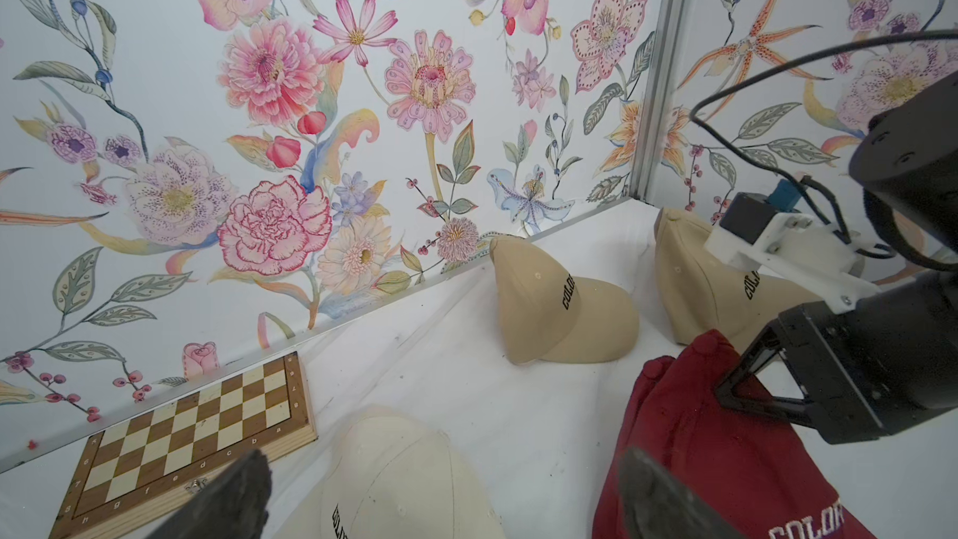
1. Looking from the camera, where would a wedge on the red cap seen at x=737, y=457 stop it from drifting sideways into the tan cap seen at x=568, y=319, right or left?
Left.
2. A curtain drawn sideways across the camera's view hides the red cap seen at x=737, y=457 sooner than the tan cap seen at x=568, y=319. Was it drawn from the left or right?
Right.
